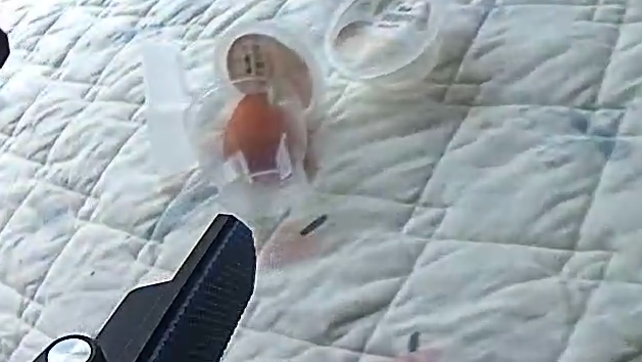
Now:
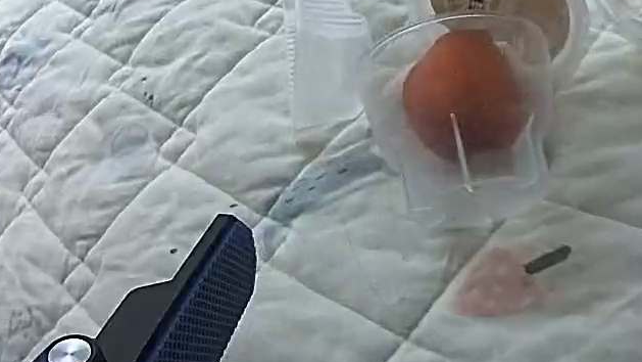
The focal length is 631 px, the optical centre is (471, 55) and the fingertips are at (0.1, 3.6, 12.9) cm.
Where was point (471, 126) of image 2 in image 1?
[259, 154]
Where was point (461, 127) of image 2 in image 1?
[248, 155]
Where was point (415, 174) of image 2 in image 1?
[234, 191]
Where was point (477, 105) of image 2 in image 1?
[262, 140]
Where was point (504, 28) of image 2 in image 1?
[273, 88]
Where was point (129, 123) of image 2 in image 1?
[53, 201]
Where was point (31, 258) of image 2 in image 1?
out of view
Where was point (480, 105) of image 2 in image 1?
[264, 139]
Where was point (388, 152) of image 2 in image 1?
[218, 182]
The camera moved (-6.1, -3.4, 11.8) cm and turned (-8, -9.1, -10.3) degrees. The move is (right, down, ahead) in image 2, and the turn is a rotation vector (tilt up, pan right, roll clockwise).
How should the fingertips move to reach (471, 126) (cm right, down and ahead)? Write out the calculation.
Same point in image 1: (259, 154)
Lens distortion: too large to triangulate
Estimated depth ≈ 21.1 cm
Right of the camera = (x − centre x) × depth ÷ focal length = (471 − 471) × 21.1 ÷ 631 = 0.0 cm
Down from the camera = (y − centre y) × depth ÷ focal length = (126 − 55) × 21.1 ÷ 631 = 2.4 cm
From the fingertips = (right, down, depth) − fingertips = (0.0, 2.4, 21.1) − (0.1, 3.6, 12.9) = (-0.1, -1.2, 8.2) cm
Between the fingers? no
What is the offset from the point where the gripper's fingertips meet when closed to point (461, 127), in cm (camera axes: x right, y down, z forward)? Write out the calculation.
Same point in image 1: (248, 155)
Lens distortion: too large to triangulate
Estimated depth ≈ 21.2 cm
Right of the camera = (x − centre x) × depth ÷ focal length = (461 − 471) × 21.2 ÷ 631 = -0.3 cm
Down from the camera = (y − centre y) × depth ÷ focal length = (127 − 55) × 21.2 ÷ 631 = 2.4 cm
From the fingertips = (right, down, depth) − fingertips = (-0.3, 2.4, 21.2) − (0.1, 3.6, 12.9) = (-0.4, -1.2, 8.3) cm
Between the fingers? no
